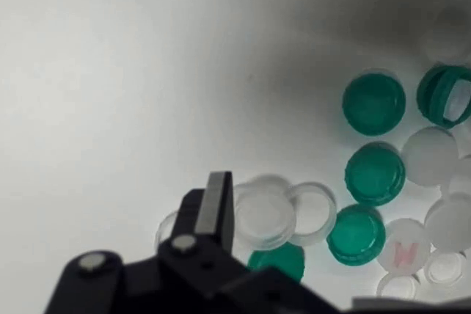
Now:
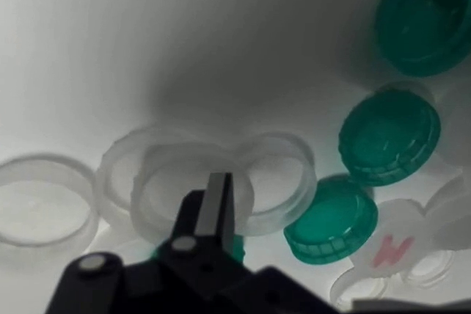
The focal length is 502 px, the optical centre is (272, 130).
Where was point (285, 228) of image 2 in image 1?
[327, 243]
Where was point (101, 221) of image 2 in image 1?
hidden
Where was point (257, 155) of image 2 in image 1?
[299, 196]
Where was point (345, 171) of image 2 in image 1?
[355, 202]
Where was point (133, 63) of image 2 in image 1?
[225, 154]
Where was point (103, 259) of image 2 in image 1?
on the gripper
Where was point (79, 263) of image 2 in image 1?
on the gripper
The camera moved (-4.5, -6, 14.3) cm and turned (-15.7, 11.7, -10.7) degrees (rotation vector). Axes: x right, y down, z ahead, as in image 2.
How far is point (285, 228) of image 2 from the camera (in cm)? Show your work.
Same point in image 1: (327, 243)
Lens distortion: small
Without the rotation = (327, 243) rotated by (15.7, -11.7, 10.7) degrees = (215, 102)
Shift in y = 102 - 228 = -126 px
Pixels from centre = 102 - 130 = -28 px
Depth = (focal length * move down - pixels from centre * move ahead) / shift = (502 * (-6) - (-28) * 14.3) / (-126) = (-3012 - (-400.4)) / (-126) = -2611.6 / (-126) = 20.7 cm
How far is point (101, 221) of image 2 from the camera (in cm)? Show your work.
Same point in image 1: hidden, so can't triangulate
Estimated depth ~ 17.9 cm
